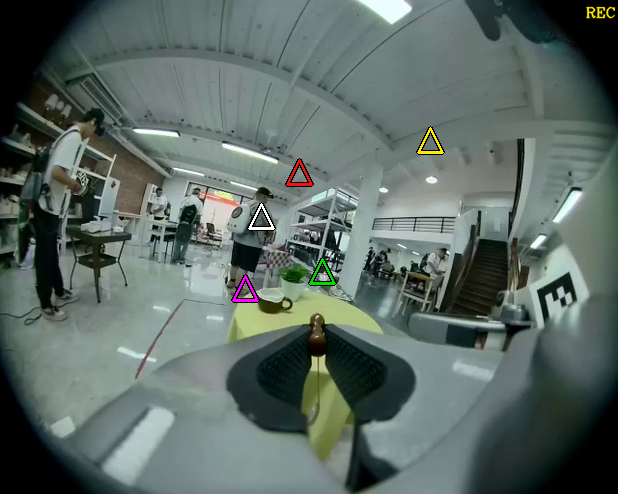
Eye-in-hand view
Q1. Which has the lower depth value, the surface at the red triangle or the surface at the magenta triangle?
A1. The surface at the magenta triangle.

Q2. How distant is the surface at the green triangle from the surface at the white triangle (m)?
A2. Roughly 1.21 meters.

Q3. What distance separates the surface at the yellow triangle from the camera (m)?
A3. Roughly 1.24 meters.

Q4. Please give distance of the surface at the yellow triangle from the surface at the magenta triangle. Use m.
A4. Roughly 3.42 meters.

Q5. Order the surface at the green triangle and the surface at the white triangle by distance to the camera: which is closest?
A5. The surface at the white triangle.

